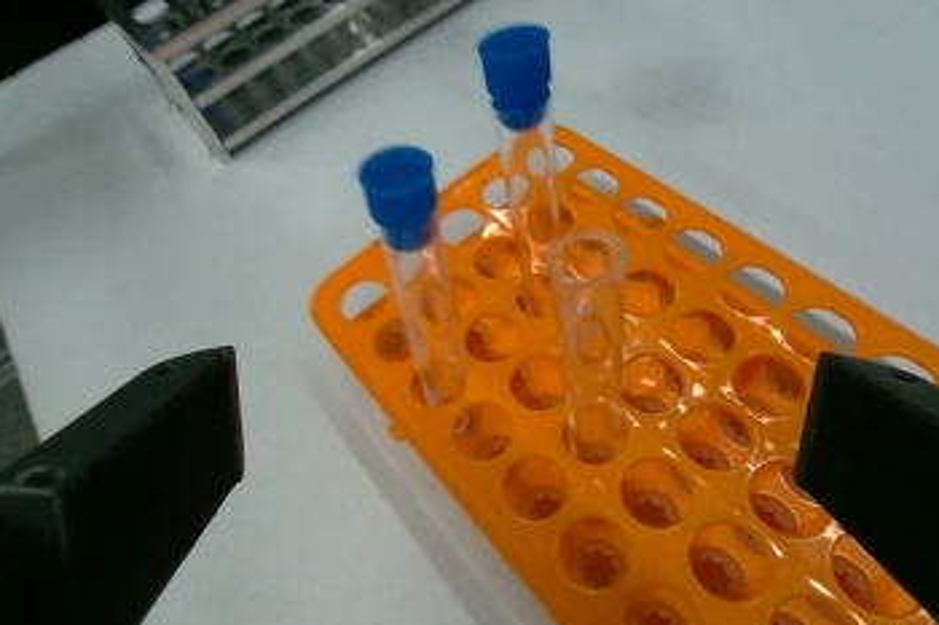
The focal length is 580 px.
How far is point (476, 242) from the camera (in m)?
0.207
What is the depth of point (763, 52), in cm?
29.9
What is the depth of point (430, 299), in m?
0.145
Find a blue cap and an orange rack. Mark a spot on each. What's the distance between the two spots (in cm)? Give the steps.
Blue cap: pixel (516, 46), depth ≈ 12.7 cm
Orange rack: pixel (669, 543), depth ≈ 14.3 cm
Offset in the image plane ≈ 12.2 cm
Depth offset = 14.3 - 12.7 = 1.6 cm
Distance = √(offset in the image plane² + depth offset²) = √(12.2² + 1.6²) = 12.3 cm
